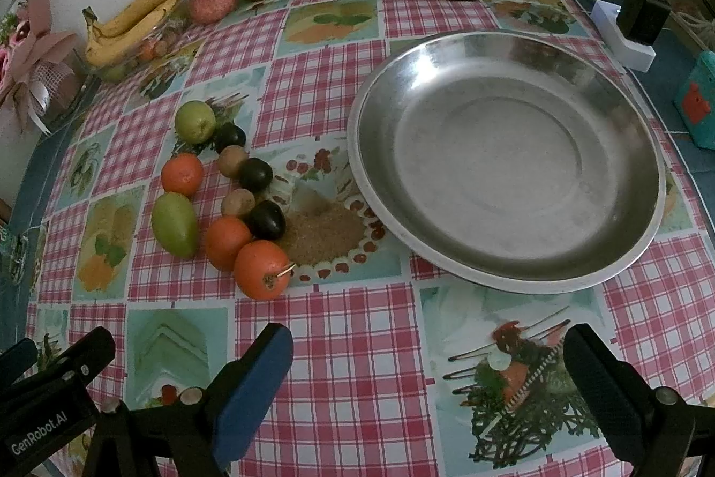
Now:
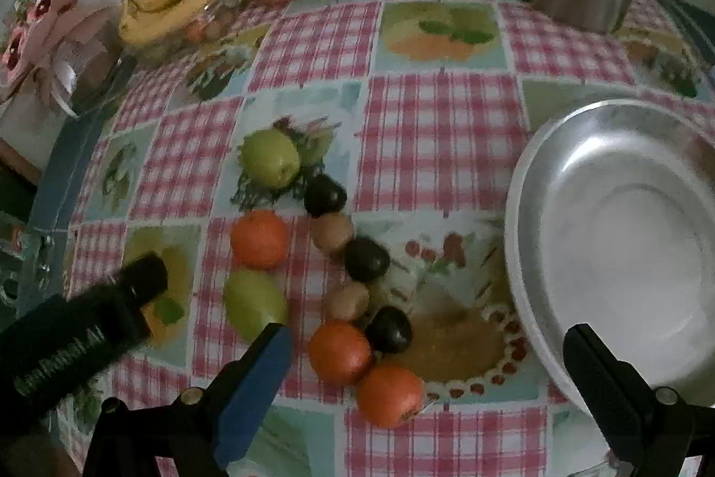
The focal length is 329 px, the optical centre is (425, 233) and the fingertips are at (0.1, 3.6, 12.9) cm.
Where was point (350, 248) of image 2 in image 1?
[242, 168]
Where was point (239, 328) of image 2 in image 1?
[163, 246]
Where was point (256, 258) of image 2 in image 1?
[175, 182]
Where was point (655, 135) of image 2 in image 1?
[505, 56]
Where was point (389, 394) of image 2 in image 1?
[255, 260]
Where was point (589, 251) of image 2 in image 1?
[442, 148]
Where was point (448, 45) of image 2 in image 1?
[333, 29]
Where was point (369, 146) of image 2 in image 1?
[267, 105]
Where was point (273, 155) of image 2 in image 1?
[194, 114]
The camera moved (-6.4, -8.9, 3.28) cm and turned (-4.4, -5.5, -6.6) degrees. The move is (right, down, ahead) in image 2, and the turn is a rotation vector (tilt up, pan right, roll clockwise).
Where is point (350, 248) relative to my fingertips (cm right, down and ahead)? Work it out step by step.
In image 1: (242, 168)
Lens distortion: too large to triangulate
Depth ≈ 18.6 cm
Right of the camera ≈ -4.4 cm
Down from the camera ≈ 0.9 cm
Offset = (right, down, depth) - fingertips = (-4.4, 0.9, 18.6) - (0.1, 3.6, 12.9) = (-4.5, -2.7, 5.7) cm
If I closed now, would that point be between the fingertips? no
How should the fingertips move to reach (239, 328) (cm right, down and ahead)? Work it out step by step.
In image 1: (163, 246)
Lens distortion: too large to triangulate
Depth ≈ 16.5 cm
Right of the camera ≈ -11.0 cm
Down from the camera ≈ 5.6 cm
Offset = (right, down, depth) - fingertips = (-11.0, 5.6, 16.5) - (0.1, 3.6, 12.9) = (-11.1, 2.0, 3.6) cm
If I closed now, would that point be between the fingertips? no
